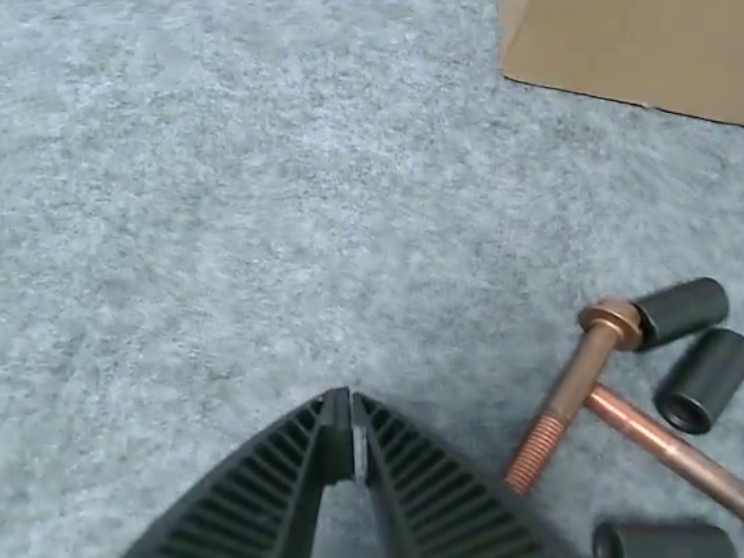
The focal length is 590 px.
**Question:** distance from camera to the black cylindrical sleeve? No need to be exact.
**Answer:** 7 inches

